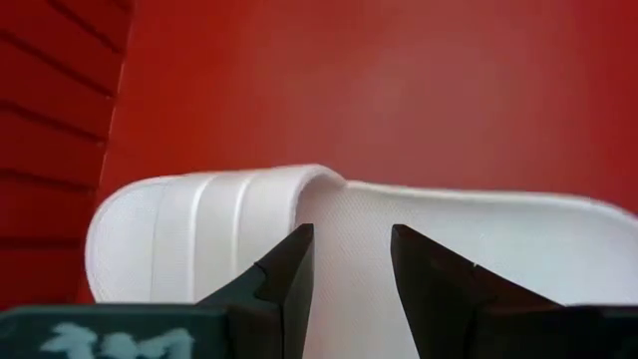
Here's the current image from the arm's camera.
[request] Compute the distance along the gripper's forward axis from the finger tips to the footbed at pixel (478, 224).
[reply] 3.8cm
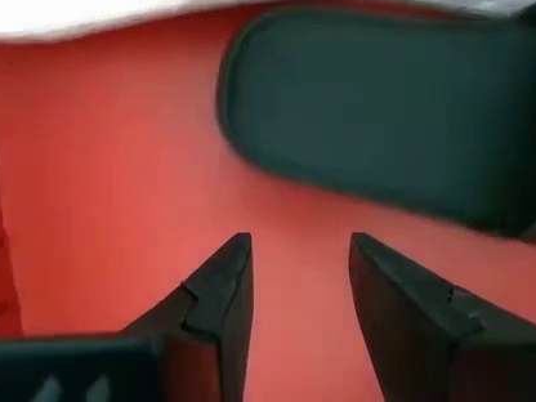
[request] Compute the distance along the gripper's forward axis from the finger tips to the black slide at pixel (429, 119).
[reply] 7.6cm
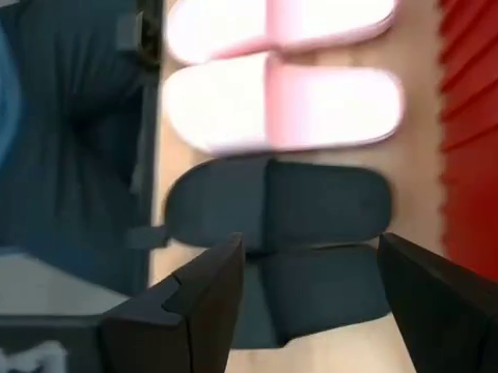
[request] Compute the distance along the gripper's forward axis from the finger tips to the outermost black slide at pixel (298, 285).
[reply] 16.9cm
